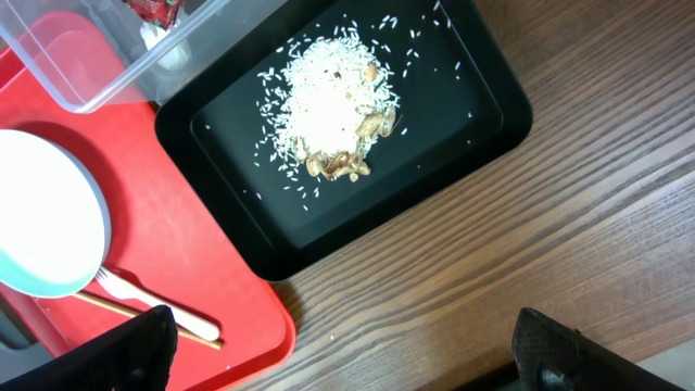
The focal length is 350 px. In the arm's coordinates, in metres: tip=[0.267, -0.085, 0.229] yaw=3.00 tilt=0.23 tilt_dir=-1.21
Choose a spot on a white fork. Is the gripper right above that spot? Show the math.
White fork: pixel (122, 289)
Where the gripper would land: (374, 175)
Error right in the image ≈ -0.276 m
Error up in the image ≈ -0.137 m
Image right, in the arm's axes = (cos(yaw), sin(yaw)) = (cos(3.00), sin(3.00)) = (-0.990, 0.141)
Image up, in the arm's axes = (-sin(yaw), cos(yaw)) = (-0.141, -0.990)
Move = error right × image right + error up × image up = -0.276 × (-0.990, 0.141) + (-0.137) × (-0.141, -0.990) = (0.293, 0.097) m
New position = tip + move = (0.267, -0.085) + (0.293, 0.097) = (0.560, 0.012) m
Distance to move = √(0.293² + 0.097²) = 0.309 m
Lined up (within 0.02 m)? 0.309 ≥ 0.02, so no
